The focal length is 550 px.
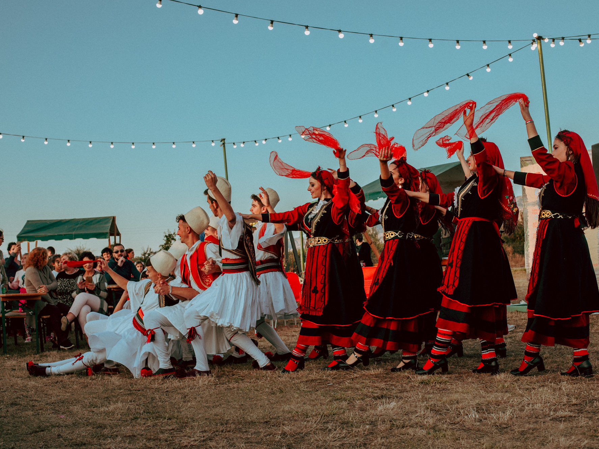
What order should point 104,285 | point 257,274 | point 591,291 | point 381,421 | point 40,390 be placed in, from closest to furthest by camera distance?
point 381,421, point 591,291, point 40,390, point 257,274, point 104,285

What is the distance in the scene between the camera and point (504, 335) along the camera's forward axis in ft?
22.3

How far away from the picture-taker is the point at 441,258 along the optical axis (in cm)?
908

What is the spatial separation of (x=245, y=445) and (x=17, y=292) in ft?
25.4

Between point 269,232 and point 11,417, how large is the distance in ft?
9.47

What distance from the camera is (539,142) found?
12.4 feet

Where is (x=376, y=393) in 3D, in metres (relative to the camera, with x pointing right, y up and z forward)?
(0.52, -1.16, 3.77)

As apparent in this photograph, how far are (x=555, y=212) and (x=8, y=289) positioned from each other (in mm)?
8663

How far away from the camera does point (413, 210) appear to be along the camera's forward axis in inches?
182

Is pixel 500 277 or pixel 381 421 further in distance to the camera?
pixel 500 277

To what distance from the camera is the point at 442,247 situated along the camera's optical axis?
9.39 metres

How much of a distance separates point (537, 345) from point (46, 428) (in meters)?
3.36

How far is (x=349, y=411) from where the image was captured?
3320 millimetres

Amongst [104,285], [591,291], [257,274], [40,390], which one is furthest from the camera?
[104,285]

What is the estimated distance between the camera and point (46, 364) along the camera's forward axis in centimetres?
527

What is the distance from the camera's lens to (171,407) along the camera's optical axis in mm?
3733

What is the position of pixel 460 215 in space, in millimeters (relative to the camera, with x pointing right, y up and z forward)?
(1238, 72, 4250)

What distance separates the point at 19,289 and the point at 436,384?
7779 mm

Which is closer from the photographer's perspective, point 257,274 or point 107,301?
point 257,274

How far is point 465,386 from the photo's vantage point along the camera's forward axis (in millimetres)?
3830

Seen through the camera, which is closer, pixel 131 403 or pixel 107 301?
pixel 131 403

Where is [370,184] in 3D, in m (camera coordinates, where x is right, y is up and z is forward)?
(1.50, 0.85, 11.67)

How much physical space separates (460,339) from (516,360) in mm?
1053
